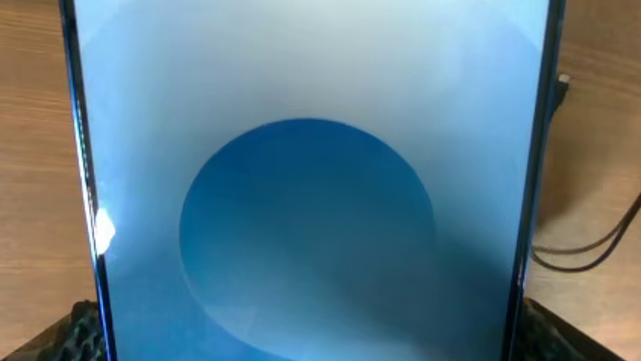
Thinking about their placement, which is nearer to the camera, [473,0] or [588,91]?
[473,0]

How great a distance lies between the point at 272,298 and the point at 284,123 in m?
0.031

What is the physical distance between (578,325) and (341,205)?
1.639 ft

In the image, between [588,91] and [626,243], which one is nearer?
[588,91]

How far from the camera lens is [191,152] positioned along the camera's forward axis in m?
0.079

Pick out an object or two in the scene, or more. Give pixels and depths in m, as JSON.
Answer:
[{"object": "phone", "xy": [312, 185], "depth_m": 0.081}]

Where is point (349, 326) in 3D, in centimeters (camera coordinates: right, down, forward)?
(0.5, 2.6, 8.9)

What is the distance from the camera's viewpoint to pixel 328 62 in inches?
2.95

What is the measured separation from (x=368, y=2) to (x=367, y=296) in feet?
0.162

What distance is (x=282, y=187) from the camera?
3.21 inches

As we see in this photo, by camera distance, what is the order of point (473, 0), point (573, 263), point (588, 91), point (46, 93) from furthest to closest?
1. point (573, 263)
2. point (588, 91)
3. point (46, 93)
4. point (473, 0)

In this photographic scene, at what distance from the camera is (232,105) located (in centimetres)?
7.7

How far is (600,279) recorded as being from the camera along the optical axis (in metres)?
0.483

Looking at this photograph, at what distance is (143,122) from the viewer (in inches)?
3.05

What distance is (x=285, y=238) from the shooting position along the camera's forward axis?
84mm

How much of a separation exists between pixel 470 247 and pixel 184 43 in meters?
0.058

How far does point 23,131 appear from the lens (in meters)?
0.296

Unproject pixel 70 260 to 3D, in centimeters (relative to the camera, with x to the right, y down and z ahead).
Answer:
(-16.6, 5.3, 32.7)
